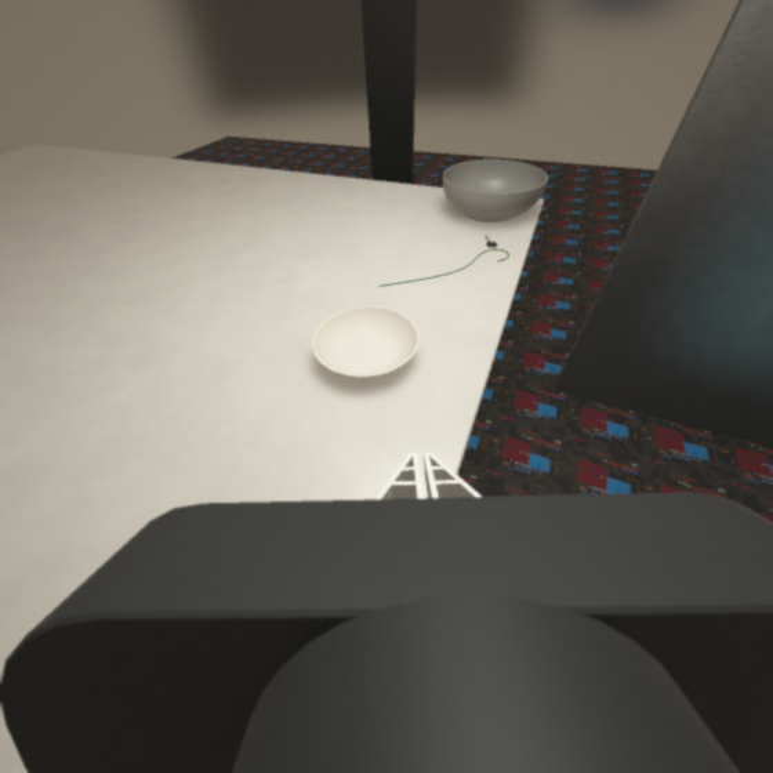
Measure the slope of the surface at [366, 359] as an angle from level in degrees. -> 0 degrees
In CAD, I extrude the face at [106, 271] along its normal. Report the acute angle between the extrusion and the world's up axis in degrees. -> 0 degrees
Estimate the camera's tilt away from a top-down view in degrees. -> 42 degrees
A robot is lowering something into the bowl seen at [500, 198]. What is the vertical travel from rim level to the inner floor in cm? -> 7.3 cm
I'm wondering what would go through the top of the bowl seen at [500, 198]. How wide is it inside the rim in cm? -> 21.6 cm
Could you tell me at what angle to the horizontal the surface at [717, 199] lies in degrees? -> 90 degrees
